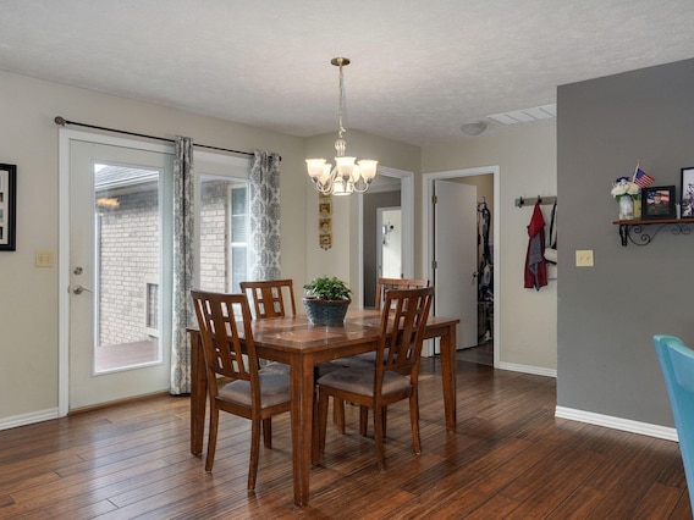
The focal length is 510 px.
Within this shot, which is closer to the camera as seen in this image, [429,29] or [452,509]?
[452,509]

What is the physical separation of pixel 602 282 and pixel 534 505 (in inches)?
70.9

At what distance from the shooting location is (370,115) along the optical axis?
455 cm

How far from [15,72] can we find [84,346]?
1986mm

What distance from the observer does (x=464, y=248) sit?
20.6 ft

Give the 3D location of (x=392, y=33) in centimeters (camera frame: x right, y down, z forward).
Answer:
(26, -127, 287)

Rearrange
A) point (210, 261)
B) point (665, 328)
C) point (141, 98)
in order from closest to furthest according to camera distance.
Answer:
point (665, 328) < point (141, 98) < point (210, 261)

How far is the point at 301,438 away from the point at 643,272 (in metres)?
2.54

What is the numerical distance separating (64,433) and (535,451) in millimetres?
3024

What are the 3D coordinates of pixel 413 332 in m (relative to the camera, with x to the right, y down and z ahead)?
(0.39, 0.42, 2.98)

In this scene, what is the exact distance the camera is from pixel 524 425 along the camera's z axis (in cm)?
358

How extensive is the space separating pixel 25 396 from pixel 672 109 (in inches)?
187

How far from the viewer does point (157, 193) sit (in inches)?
170

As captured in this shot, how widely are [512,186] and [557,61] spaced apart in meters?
2.05

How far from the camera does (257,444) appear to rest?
2515mm

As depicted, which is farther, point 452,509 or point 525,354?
point 525,354

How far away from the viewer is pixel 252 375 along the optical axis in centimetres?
252

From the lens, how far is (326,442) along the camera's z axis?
10.7 feet

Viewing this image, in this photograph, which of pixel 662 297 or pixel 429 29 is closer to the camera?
pixel 429 29

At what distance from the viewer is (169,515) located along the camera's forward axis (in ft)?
7.50

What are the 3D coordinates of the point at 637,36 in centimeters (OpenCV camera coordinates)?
(164, -127, 291)

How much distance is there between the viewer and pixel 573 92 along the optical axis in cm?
372

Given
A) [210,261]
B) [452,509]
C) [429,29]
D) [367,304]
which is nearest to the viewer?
[452,509]
